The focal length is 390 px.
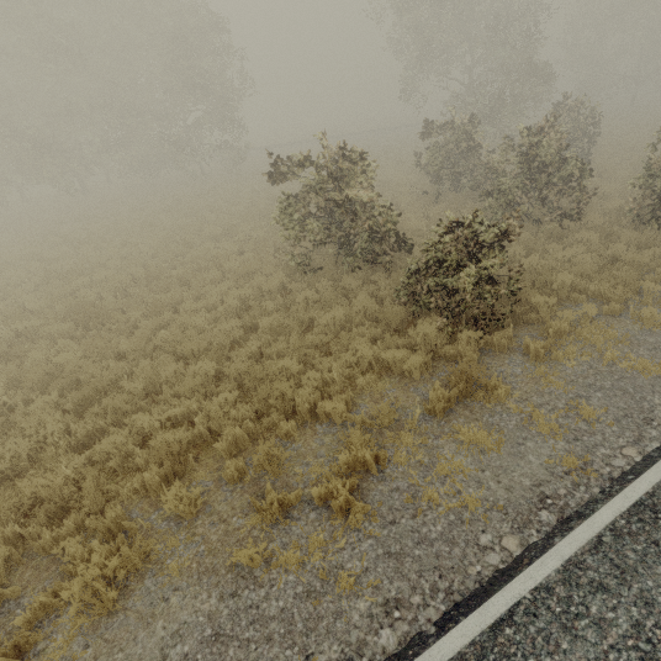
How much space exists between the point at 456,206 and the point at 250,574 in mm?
15332

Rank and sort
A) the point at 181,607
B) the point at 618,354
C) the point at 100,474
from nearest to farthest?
the point at 181,607, the point at 100,474, the point at 618,354

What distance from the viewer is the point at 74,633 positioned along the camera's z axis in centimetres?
432

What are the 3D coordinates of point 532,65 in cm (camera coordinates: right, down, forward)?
(1287, -1679, 2471)

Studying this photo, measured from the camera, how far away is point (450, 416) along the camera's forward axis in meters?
6.33

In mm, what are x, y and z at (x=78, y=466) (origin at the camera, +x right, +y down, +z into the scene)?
(-3710, 2020, 6020)

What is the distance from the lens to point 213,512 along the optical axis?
5.43m

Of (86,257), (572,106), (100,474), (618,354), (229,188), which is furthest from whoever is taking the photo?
(229,188)

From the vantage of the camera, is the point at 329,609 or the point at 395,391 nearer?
the point at 329,609

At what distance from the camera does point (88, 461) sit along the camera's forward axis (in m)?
6.76

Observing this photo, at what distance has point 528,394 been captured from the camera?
21.4 feet

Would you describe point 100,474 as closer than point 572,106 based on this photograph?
Yes

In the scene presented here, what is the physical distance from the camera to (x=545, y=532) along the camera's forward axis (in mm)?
4446

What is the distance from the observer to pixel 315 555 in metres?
4.65

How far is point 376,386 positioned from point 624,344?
4818mm

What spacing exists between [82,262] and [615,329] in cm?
1747

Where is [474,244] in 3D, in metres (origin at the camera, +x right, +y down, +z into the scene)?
(2.80, -1.66, 7.54)

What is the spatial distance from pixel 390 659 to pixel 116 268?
1516cm

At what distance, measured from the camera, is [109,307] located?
37.6 feet

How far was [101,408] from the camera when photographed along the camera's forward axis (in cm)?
771

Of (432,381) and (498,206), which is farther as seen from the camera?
(498,206)
